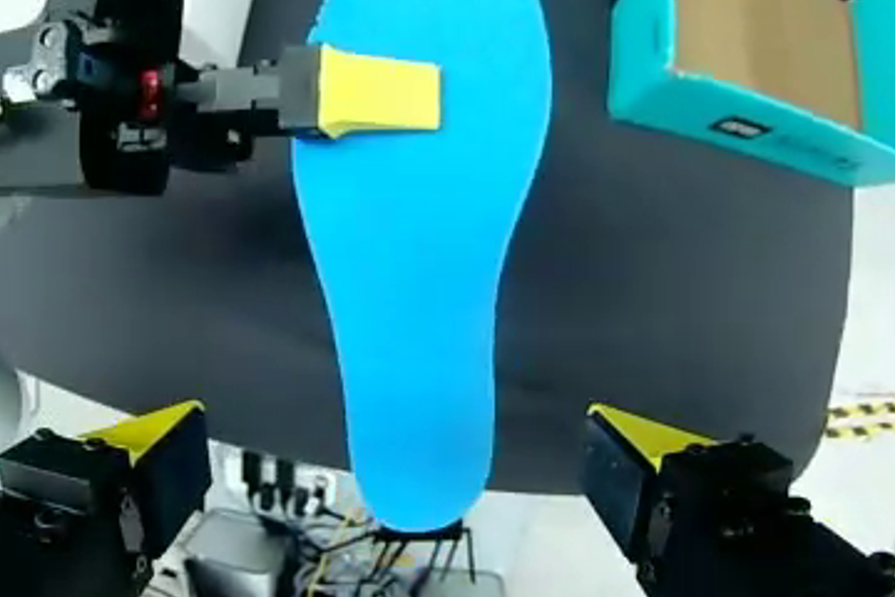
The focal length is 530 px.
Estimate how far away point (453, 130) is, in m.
0.173
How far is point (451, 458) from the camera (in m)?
0.194
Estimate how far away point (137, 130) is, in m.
0.160
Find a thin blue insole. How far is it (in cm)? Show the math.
Position in the image: (408, 215)
Opposite edges: (296, 193), (512, 228)
Apparent size = sqrt((512 - 296)**2 + (228 - 193)**2) = 219 px
Actual size ~ 7.4 cm
Depth = focal length * actual size / apparent size = 530 * 7.4 / 219 = 17.9 cm
